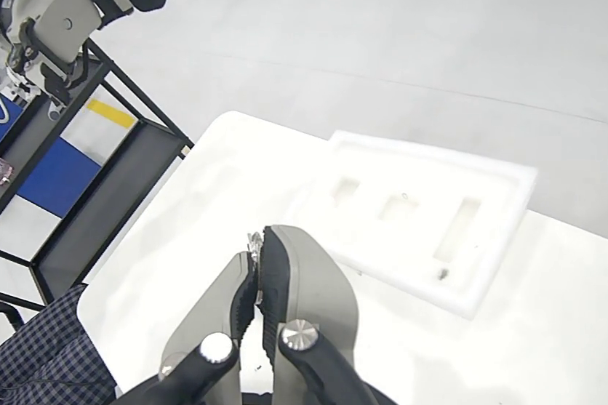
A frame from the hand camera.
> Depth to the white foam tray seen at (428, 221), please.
approx. 470 millimetres
